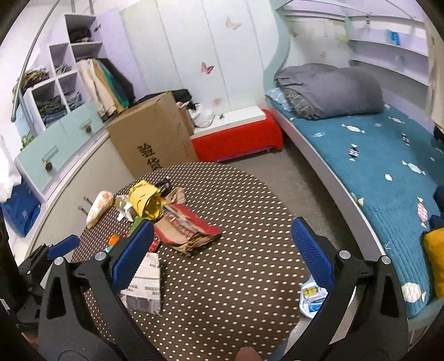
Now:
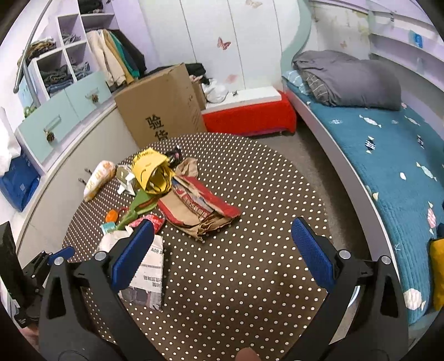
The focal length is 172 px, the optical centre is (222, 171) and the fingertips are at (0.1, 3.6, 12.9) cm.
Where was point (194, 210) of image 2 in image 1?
[182, 232]
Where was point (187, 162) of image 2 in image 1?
[175, 191]
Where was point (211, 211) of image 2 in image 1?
[195, 232]
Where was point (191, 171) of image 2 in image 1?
[179, 199]
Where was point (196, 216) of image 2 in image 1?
[184, 236]
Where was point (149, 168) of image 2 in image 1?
[144, 198]
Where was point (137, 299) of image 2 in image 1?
[140, 307]
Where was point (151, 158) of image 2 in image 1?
[145, 190]
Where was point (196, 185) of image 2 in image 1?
[183, 211]
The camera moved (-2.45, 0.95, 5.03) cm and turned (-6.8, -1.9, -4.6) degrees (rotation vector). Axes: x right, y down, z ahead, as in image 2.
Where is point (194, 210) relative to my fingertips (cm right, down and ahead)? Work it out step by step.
Same point in image 1: (182, 232)
Lens distortion: small
With the camera's turn undone = (182, 232) rotated by (6.8, 1.9, 4.6) degrees = (185, 207)
Shift in x = 185 - 194 = -9 px, too small to triangulate
Depth by eye ~ 21.7 cm
Right of the camera ~ -3.7 cm
Down from the camera ~ 5.1 cm
Offset = (right, down, depth) - fingertips = (-3.7, 5.1, 21.7) - (0.1, 3.6, 12.9) = (-3.8, 1.5, 8.8) cm
Is that point where the fingertips would close? no
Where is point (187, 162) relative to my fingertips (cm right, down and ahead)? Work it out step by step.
Same point in image 1: (175, 191)
Lens distortion: small
With the camera's turn undone = (175, 191) rotated by (6.8, 1.9, 4.6) degrees = (181, 167)
Shift in x = 181 - 187 = -6 px, too small to triangulate
Depth by eye ~ 31.5 cm
Right of the camera ~ -6.7 cm
Down from the camera ~ -1.8 cm
Offset = (right, down, depth) - fingertips = (-6.7, -1.8, 31.5) - (0.1, 3.6, 12.9) = (-6.8, -5.4, 18.6) cm
Is that point where the fingertips would close? no
